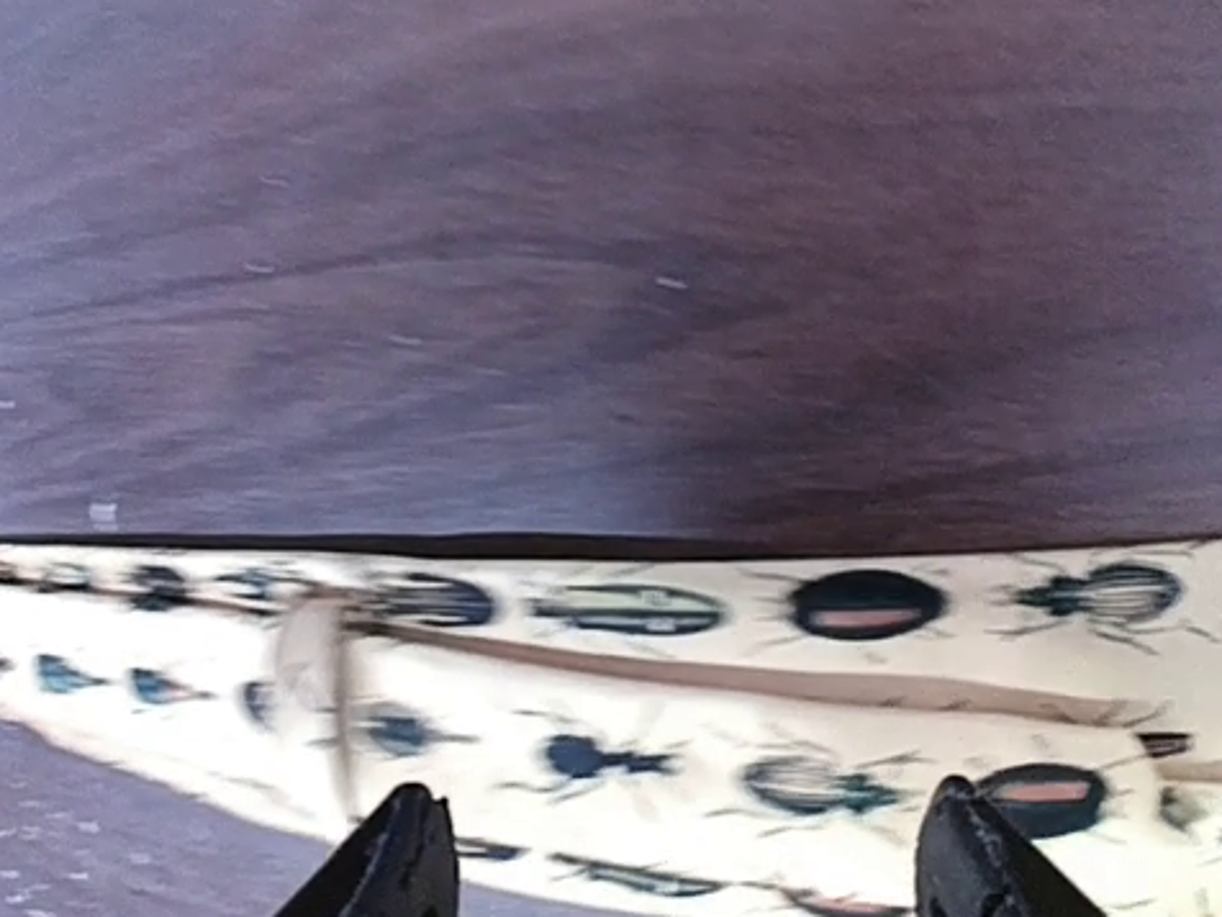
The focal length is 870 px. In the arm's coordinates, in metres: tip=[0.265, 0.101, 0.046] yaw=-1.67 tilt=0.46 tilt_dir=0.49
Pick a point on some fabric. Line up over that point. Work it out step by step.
Fabric: pixel (697, 738)
Where the gripper would land: (741, 711)
Gap right in the picture ≈ -0.006 m
Gap up in the picture ≈ -0.006 m
Picture right, in the arm's axes = (cos(yaw), sin(yaw)) = (cos(-1.67), sin(-1.67)) = (-0.099, -0.995)
Picture up, in the arm's axes = (-sin(yaw), cos(yaw)) = (0.995, -0.099)
Move = gap right × picture right + gap up × picture up = -0.006 × (-0.099, -0.995) + (-0.006) × (0.995, -0.099) = (-0.005, 0.007) m
Goal = tip + move = (0.265, 0.101) + (-0.005, 0.007) = (0.260, 0.108) m
Distance to move = √((-0.005)² + 0.007²) = 0.009 m
Lined up before the move (within 0.02 m)? 0.009 < 0.02, so yes
